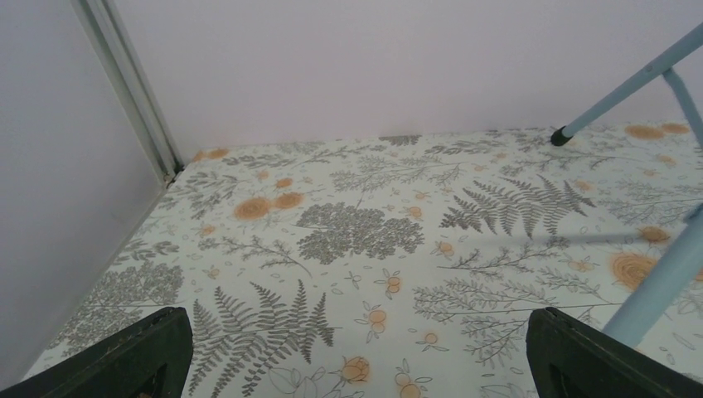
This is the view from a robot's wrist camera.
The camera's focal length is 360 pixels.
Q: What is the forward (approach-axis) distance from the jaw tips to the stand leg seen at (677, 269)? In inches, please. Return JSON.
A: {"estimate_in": 2.2}
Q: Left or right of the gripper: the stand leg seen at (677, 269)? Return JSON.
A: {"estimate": "right"}
